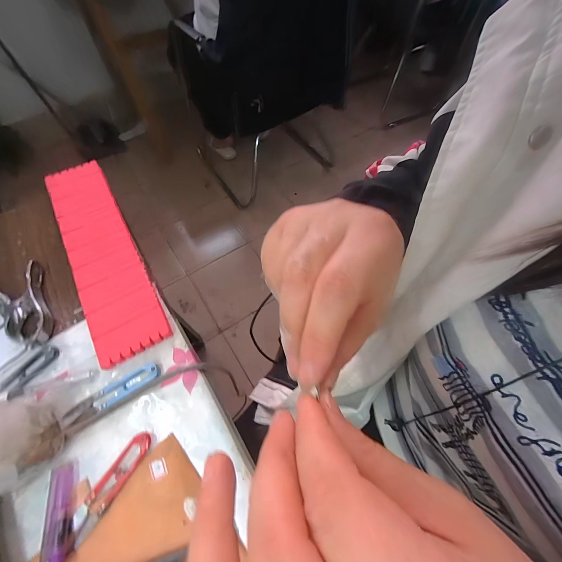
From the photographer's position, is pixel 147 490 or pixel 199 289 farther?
pixel 199 289

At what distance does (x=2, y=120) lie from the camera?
46.39 inches

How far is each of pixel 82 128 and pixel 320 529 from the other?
70.55 inches

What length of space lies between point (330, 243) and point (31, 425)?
31.0cm

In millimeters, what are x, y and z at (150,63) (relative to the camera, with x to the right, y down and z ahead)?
(-548, -910, 1086)

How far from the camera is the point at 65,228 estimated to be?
0.369m

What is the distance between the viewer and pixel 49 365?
0.295 metres

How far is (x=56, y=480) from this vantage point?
0.245 metres

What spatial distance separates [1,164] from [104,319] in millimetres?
1670

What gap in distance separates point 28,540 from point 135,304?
0.223 meters

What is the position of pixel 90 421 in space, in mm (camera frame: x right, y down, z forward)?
(-197, 145, 269)

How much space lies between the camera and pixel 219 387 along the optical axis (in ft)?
2.934

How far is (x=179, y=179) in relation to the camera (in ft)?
4.365

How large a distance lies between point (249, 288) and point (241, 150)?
796 millimetres

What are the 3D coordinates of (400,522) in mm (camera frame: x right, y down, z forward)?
(29, 59, 64)

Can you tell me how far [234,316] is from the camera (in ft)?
3.310

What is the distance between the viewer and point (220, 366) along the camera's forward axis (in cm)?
93.5

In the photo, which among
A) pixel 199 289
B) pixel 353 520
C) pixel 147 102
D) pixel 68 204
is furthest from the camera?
pixel 147 102

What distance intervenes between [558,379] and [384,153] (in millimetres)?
1690

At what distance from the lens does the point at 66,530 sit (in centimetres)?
22.5

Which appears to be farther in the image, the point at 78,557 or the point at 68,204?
the point at 68,204

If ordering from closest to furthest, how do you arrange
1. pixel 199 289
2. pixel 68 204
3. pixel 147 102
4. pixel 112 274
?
1. pixel 112 274
2. pixel 68 204
3. pixel 199 289
4. pixel 147 102

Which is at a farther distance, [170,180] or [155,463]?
[170,180]
